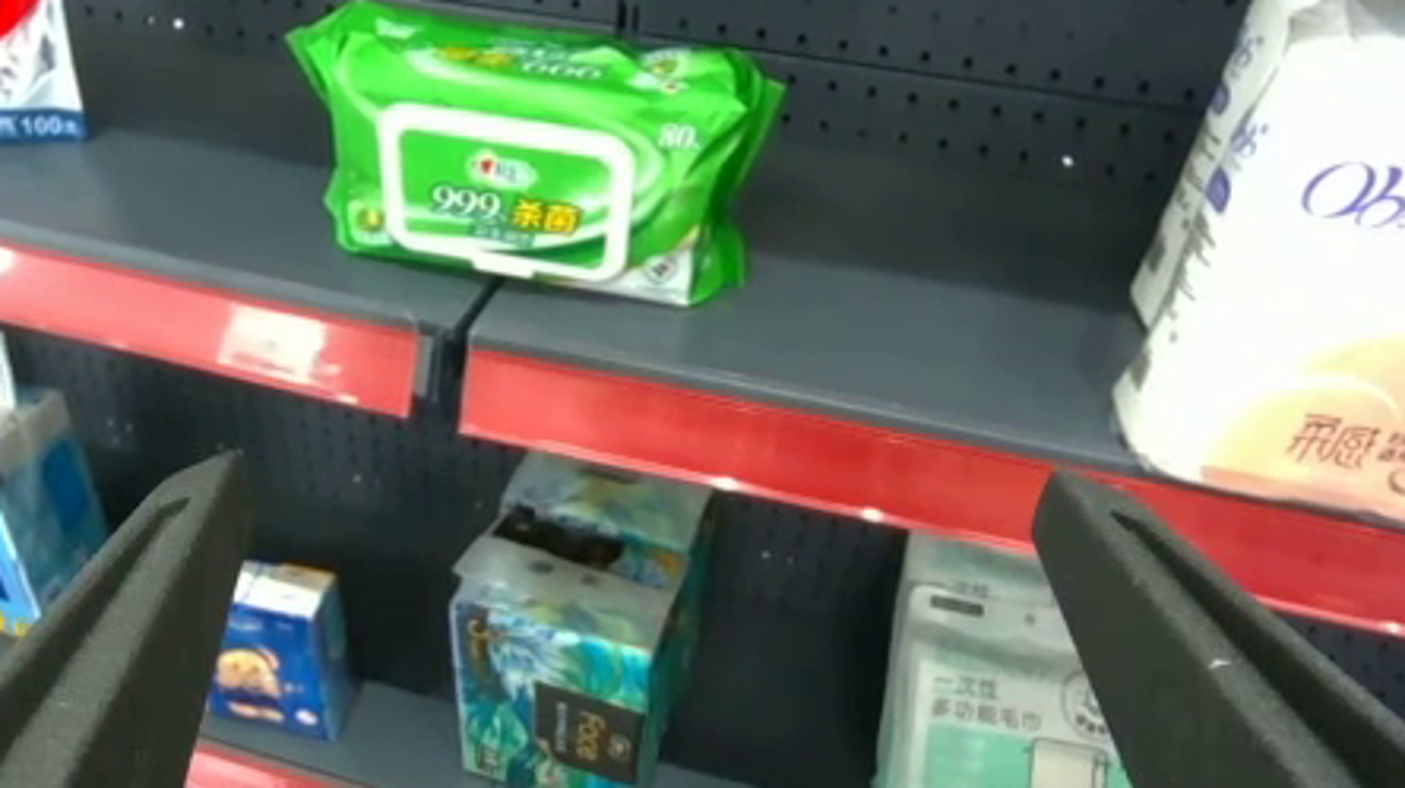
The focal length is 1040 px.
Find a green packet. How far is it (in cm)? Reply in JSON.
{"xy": [542, 147], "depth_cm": 43.9}
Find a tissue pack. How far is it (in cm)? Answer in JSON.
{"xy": [280, 669], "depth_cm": 69.4}
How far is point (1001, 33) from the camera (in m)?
0.575
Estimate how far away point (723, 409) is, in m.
0.443
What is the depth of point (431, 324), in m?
0.467
